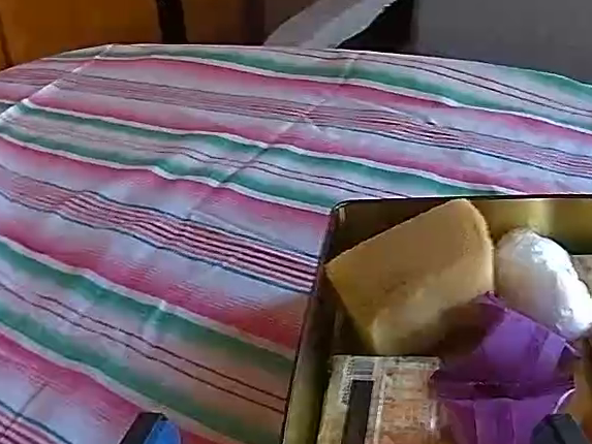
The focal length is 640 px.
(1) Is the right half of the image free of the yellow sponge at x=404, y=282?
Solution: no
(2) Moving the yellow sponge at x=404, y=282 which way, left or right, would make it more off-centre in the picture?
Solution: right
